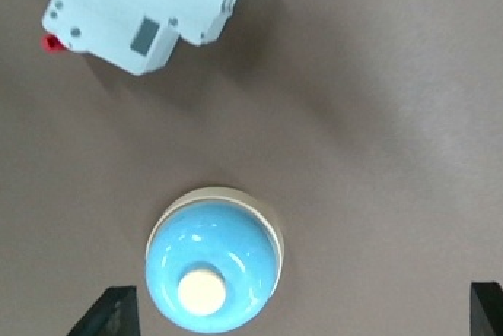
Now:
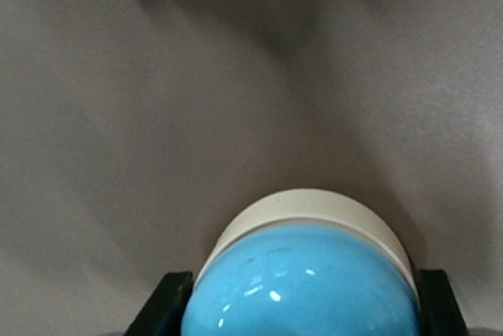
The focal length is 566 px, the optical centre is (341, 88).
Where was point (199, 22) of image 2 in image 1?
[138, 95]
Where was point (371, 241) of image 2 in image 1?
[238, 207]
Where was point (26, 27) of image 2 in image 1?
[39, 104]
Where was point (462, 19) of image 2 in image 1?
[283, 83]
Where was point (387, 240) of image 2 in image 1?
[249, 207]
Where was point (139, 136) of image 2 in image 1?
[107, 162]
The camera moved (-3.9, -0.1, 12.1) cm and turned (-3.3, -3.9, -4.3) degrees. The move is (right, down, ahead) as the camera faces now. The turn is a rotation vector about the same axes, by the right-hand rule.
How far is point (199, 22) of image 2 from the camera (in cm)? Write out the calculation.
Match in image 1: (138, 95)
Lens distortion: small
Without the rotation = (138, 95) rotated by (3.3, 3.9, 4.3) degrees = (181, 49)
Shift in y = 49 - 22 = 27 px
Pixels from centre = 49 - 88 = -39 px
Depth = (focal length * move down - pixels from centre * move ahead) / shift = (566 * (-0.1) - (-39) * 12.1) / 27 = (-56.6 - (-471.9)) / 27 = 415.3 / 27 = 15.4 cm
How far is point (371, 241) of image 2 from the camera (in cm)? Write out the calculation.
Match in image 1: (238, 207)
Lens distortion: small
Without the rotation = (238, 207) rotated by (3.3, 3.9, 4.3) degrees = (271, 166)
Shift in x = 271 - 371 = -100 px
Pixels from centre = 271 - 341 = -70 px
Depth = (focal length * move right - pixels from centre * move ahead) / shift = (566 * (-3.9) - (-70) * 12.1) / (-100) = (-2207.4 - (-847)) / (-100) = -1360.4 / (-100) = 13.6 cm
